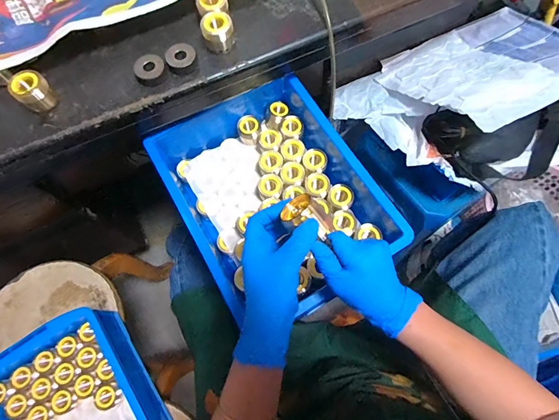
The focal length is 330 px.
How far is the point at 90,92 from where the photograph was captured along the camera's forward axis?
440 millimetres

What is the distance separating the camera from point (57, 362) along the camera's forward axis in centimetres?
57.0

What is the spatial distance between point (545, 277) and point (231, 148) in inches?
20.82

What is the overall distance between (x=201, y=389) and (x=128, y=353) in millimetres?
163

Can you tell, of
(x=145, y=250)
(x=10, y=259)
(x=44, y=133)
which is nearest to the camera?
(x=44, y=133)

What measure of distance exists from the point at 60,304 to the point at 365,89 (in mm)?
768

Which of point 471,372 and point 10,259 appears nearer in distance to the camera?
point 471,372

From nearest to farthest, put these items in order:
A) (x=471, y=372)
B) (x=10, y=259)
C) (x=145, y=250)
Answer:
(x=471, y=372) < (x=10, y=259) < (x=145, y=250)

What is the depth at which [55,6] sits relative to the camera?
0.44 meters

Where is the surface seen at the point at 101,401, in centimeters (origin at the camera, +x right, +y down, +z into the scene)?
(-29.4, 31.6, 54.1)

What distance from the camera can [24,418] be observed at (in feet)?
1.76

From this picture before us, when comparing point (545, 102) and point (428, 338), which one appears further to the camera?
point (545, 102)

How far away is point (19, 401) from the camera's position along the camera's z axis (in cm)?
54.4

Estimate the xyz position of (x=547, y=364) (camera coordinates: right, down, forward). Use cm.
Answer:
(79.9, 46.1, 97.9)

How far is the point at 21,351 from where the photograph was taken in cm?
55.2

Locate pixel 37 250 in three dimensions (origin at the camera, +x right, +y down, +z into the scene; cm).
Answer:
(-60.4, 10.2, 81.9)

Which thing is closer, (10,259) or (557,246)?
(557,246)

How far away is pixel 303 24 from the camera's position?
0.47 metres

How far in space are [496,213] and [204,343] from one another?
0.54 meters

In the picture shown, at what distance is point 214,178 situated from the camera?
570mm

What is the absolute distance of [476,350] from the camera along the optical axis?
1.165 feet

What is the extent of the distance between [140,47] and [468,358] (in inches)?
22.09

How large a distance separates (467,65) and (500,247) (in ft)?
1.18
